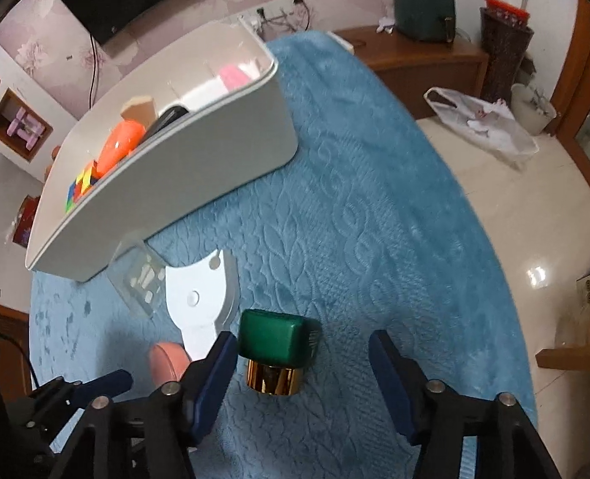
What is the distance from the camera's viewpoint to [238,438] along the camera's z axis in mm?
131

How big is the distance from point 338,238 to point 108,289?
231mm

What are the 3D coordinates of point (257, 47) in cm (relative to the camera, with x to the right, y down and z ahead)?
(-3.1, -15.6, 16.6)

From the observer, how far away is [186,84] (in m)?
0.300

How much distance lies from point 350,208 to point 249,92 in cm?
9.9

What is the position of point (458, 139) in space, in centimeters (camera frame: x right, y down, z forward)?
(70.5, -46.0, 92.3)

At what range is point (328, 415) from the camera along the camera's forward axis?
0.124 meters

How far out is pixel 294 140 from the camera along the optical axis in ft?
0.614

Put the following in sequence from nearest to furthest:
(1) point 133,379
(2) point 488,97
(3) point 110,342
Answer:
1. (1) point 133,379
2. (3) point 110,342
3. (2) point 488,97

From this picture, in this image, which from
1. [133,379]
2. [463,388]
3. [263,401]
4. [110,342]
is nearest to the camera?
[463,388]

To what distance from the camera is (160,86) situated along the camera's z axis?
286mm

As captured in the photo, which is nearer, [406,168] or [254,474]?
[254,474]

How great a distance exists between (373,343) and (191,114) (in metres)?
0.154

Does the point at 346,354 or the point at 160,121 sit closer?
the point at 346,354

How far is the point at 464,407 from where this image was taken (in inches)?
2.19

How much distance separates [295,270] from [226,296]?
0.154ft

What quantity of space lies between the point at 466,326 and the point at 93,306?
334 mm

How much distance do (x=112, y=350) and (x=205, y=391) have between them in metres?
0.192

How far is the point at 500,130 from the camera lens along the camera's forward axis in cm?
79.0

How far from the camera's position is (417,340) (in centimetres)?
12.8

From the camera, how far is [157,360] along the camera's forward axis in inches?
5.56

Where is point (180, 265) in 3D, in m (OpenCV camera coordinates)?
(-0.093, 0.019, 0.196)

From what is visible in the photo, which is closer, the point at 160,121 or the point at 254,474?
the point at 254,474
